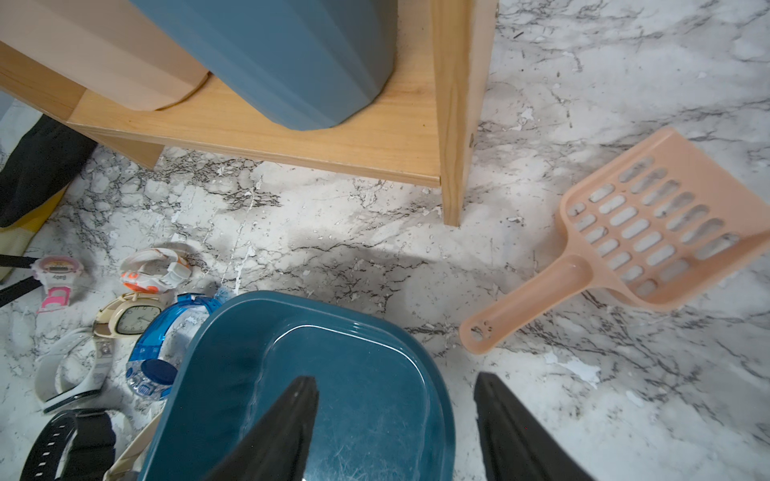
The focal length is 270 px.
<question>What is the Euclidean distance from the gripper fingertips to the blue watch at (150, 374)?</question>
<answer>0.226 metres</answer>
<question>Current distance from fingertips to the cream watch at (124, 318)?</question>
<answer>0.266 metres</answer>
